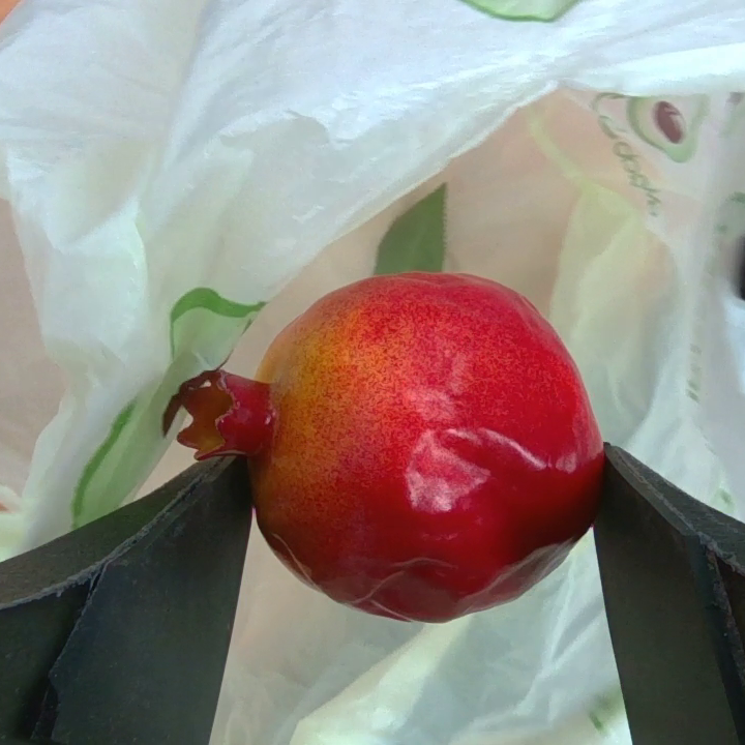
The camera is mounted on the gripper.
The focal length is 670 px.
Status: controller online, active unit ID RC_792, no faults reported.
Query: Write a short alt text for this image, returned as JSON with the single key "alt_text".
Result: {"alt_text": "A red pomegranate between two black gripper fingers, with a white and green printed plastic bag behind it"}
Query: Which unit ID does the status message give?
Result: RC_792
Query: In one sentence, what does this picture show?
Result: A shiny red pomegranate is held between two dark gripper fingers above a thin white plastic bag printed with green designs.
